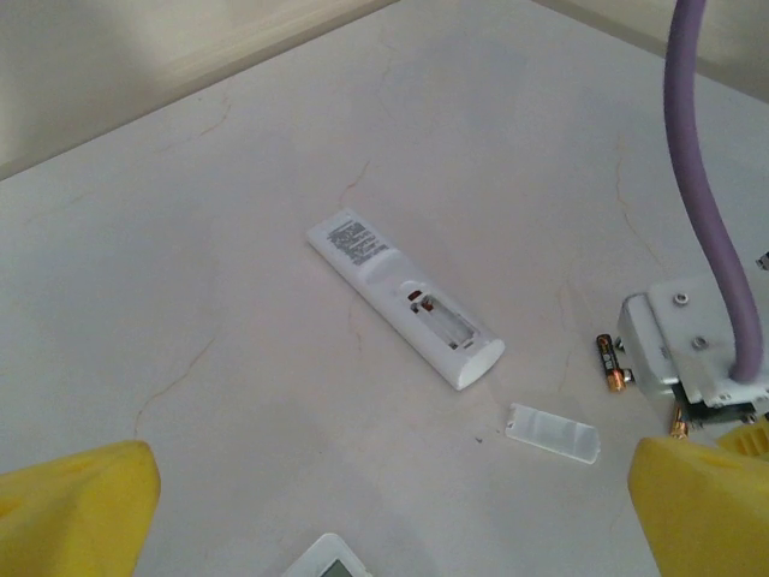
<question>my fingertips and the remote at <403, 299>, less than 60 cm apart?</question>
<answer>Yes.</answer>
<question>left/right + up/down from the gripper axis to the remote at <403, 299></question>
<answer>1.0 cm right / 8.8 cm down.</answer>
